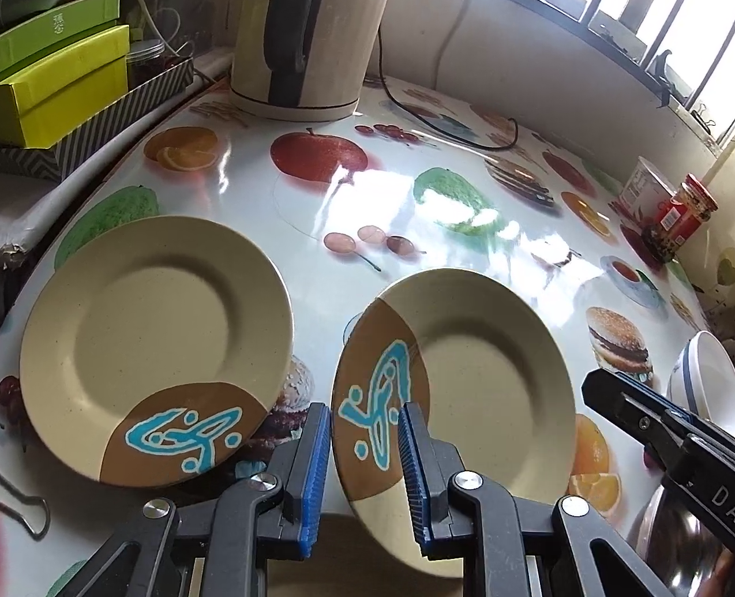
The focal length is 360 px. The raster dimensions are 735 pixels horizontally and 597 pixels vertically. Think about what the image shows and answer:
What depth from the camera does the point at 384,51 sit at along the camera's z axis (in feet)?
1.539

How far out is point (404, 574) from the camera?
0.124m

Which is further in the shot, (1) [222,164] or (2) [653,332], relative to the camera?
(2) [653,332]

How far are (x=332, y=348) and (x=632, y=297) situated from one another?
328 millimetres

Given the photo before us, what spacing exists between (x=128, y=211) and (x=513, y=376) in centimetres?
26.1

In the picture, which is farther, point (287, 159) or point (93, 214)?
point (287, 159)

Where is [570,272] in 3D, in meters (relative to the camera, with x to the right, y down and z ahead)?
(0.186, -0.027, 0.288)

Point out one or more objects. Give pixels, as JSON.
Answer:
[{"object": "binder clip", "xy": [17, 508]}]

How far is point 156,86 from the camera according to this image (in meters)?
0.279

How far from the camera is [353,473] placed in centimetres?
10.7

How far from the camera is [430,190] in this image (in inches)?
11.61

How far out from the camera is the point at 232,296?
6.82 inches

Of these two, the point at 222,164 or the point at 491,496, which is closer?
the point at 491,496

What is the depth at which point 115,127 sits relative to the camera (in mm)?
249

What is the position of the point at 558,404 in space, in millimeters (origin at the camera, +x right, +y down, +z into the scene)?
(99, 53, 159)

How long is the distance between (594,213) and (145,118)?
552 millimetres

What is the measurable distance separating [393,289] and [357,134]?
0.786 ft

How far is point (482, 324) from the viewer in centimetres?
16.5
